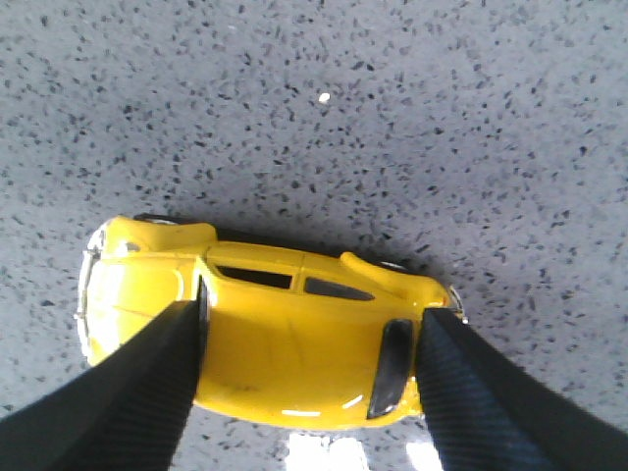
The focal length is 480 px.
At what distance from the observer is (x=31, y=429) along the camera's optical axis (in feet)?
0.210

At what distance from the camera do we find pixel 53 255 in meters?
0.144

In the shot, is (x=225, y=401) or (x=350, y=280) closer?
(x=225, y=401)

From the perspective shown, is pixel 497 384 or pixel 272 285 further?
pixel 272 285

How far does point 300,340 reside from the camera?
0.104m

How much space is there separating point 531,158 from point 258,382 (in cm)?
10.0

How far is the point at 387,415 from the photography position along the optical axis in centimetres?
9.5

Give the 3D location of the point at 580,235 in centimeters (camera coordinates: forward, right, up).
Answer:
(14.4, 8.0, -0.4)

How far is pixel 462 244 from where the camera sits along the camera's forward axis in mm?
144

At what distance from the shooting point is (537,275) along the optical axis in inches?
5.73

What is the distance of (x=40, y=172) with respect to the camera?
0.141m

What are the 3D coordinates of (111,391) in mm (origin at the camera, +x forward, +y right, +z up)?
(73, -30, -25)

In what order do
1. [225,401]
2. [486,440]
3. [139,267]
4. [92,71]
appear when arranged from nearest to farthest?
[486,440]
[225,401]
[139,267]
[92,71]

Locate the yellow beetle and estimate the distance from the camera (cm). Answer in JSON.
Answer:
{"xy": [294, 339], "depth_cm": 10.4}

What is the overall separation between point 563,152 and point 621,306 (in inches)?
1.97

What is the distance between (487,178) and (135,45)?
108mm

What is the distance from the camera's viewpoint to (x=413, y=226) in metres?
0.144

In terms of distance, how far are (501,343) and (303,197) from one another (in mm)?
75
